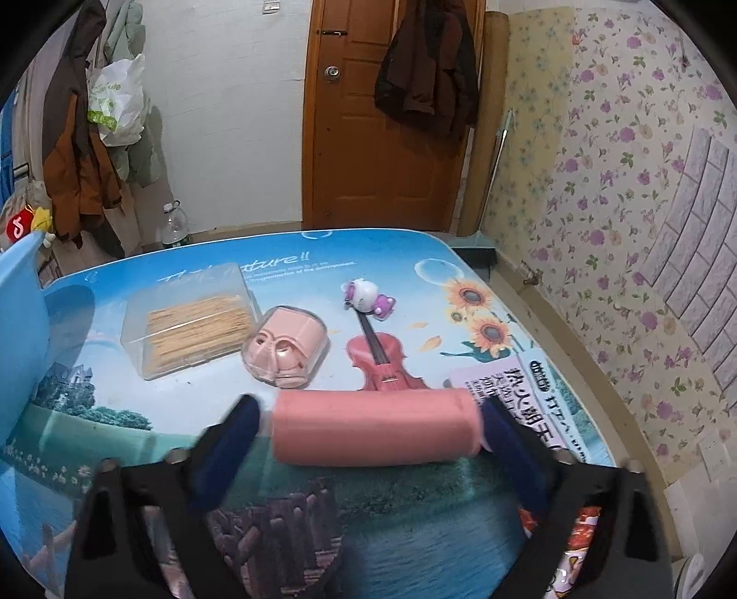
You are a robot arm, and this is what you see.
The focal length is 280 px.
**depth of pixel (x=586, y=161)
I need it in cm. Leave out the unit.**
69.6

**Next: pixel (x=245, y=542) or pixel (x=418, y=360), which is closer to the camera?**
pixel (x=245, y=542)

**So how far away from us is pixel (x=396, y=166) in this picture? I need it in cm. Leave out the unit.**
132.0

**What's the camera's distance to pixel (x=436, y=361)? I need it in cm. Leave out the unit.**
16.6

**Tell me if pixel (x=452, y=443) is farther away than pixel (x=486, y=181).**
No.

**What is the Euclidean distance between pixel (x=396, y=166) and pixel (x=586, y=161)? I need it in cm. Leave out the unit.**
93.8

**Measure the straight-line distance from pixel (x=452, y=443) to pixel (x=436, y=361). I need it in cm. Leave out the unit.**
7.2

